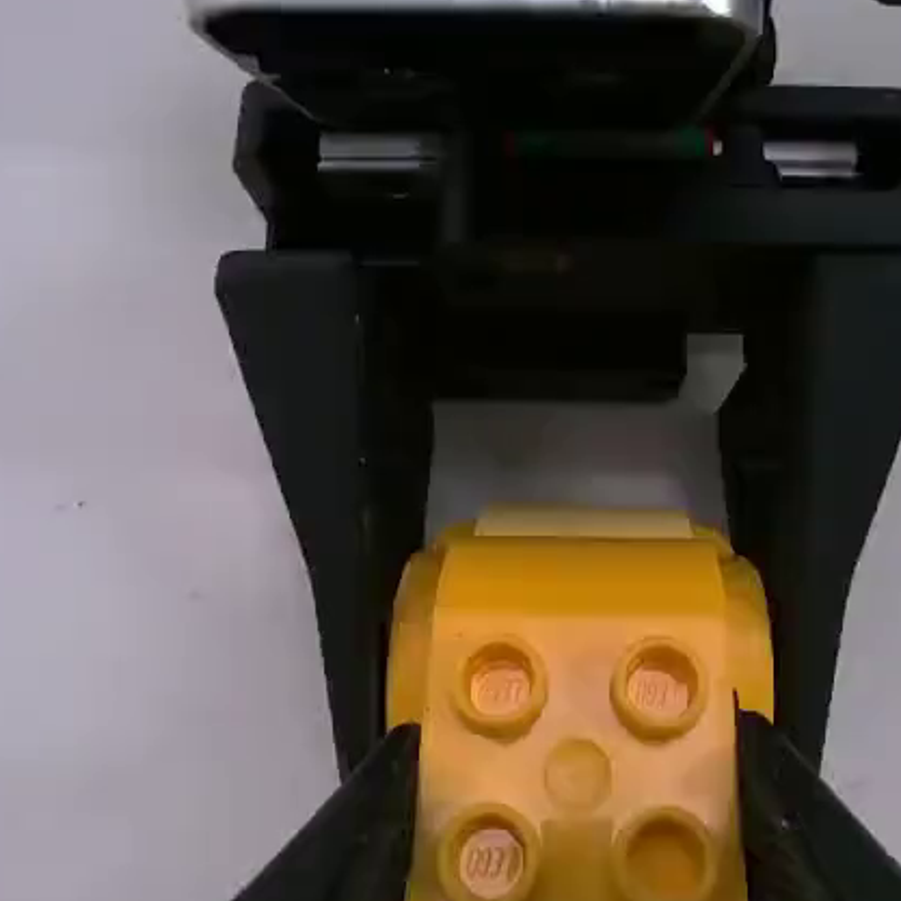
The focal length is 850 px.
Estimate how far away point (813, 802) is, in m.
0.07
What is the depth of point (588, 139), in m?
0.11
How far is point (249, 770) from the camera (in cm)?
14.3
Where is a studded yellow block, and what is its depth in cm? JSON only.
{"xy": [573, 653], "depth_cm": 8.9}
